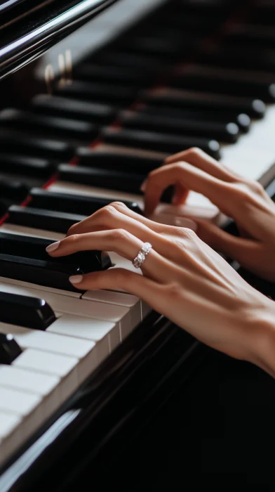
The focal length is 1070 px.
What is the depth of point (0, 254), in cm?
57.5
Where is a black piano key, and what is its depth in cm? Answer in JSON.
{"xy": [207, 102], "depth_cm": 74.5}
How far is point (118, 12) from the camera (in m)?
0.689
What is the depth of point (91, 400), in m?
0.524
